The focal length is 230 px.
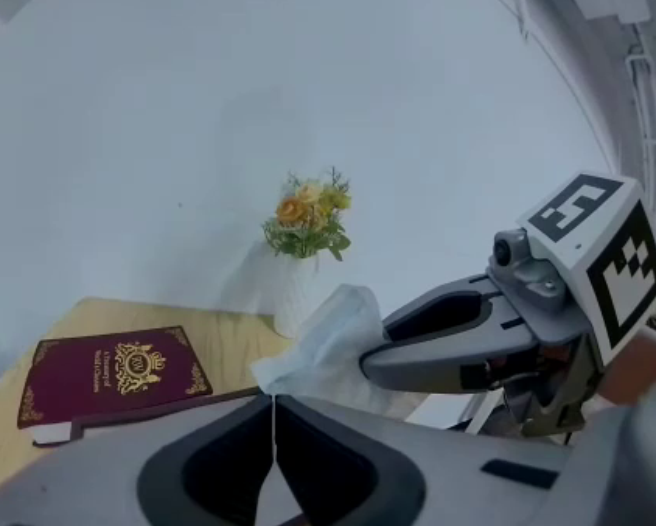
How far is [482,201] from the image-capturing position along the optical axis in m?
0.713

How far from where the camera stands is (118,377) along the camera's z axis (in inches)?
7.14

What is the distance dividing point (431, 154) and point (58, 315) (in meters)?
1.012

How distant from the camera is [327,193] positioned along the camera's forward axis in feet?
1.236

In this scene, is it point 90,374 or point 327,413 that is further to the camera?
point 90,374

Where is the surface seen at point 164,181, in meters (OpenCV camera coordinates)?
(-0.310, -0.169, 0.376)

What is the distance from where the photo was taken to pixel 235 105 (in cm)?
39.8

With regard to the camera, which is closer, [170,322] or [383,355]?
[383,355]

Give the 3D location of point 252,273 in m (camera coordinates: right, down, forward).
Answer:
(-0.163, 0.021, 0.493)

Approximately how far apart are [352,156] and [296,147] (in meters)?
0.128

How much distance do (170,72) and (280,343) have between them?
595 mm

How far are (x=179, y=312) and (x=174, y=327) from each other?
14.0cm

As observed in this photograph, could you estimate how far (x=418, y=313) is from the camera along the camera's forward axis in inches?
6.95

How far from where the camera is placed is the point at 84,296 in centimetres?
33.9

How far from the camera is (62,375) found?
0.139 meters

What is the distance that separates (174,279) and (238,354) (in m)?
0.221

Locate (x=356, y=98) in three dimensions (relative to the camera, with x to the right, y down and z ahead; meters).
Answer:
(0.078, -0.367, 0.488)

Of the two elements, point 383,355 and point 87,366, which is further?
point 87,366

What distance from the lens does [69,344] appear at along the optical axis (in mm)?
179

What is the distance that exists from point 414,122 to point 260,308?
595mm

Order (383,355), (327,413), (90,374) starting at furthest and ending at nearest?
(90,374) → (383,355) → (327,413)

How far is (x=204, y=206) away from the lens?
16.56 inches

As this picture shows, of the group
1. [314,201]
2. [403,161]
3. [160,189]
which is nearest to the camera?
[314,201]
